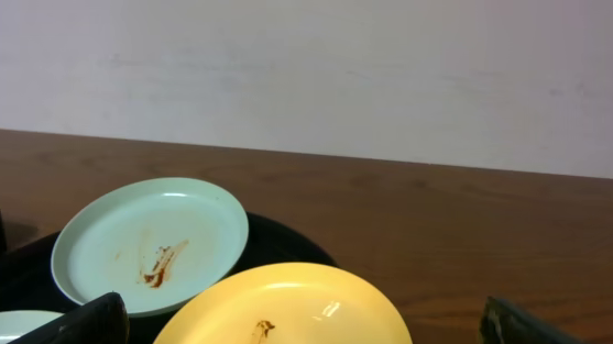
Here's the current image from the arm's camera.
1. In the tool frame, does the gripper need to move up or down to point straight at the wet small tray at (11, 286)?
You'd move down.
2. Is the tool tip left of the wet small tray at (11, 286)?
Nope
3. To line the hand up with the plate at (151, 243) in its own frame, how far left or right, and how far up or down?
Shift 149 millimeters left and 120 millimeters down.
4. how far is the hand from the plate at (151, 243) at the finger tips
Around 300 millimeters, I'd say.
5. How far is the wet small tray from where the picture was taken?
Close to 325 millimeters.
